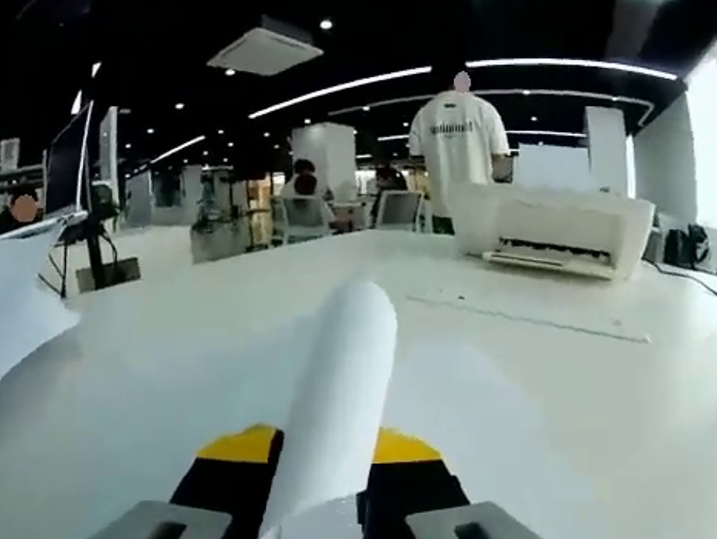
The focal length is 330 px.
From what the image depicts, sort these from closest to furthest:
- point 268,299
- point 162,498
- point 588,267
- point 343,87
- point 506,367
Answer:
point 162,498 → point 506,367 → point 268,299 → point 588,267 → point 343,87

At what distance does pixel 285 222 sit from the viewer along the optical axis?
290.5 cm

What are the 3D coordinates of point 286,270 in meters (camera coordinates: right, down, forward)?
(-0.123, 0.001, 0.550)

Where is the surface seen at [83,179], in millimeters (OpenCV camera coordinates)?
(-550, -196, 467)

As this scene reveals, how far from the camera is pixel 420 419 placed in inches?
6.66

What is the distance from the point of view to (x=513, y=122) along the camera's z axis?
5.342m

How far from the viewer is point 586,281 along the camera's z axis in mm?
448

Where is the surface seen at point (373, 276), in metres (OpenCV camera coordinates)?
(0.023, 0.011, 0.499)

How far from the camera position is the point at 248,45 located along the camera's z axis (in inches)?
97.64

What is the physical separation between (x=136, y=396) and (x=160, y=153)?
6.006m

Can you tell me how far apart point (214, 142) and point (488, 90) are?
4.622 metres

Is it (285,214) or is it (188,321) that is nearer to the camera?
(188,321)

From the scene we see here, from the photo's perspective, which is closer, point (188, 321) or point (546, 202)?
point (188, 321)

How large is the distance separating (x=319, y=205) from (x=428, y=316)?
2.575 metres

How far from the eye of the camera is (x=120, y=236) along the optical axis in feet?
5.128

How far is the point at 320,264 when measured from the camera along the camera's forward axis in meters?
0.589

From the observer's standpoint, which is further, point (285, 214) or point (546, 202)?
point (285, 214)

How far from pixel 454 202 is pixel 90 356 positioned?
2.046ft

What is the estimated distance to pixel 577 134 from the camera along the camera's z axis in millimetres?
4799

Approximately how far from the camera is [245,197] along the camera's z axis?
499.8 cm

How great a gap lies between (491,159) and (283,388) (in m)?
1.668

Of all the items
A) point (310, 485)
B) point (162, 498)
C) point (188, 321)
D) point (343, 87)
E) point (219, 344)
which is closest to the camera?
point (310, 485)

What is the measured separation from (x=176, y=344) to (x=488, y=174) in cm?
164.9
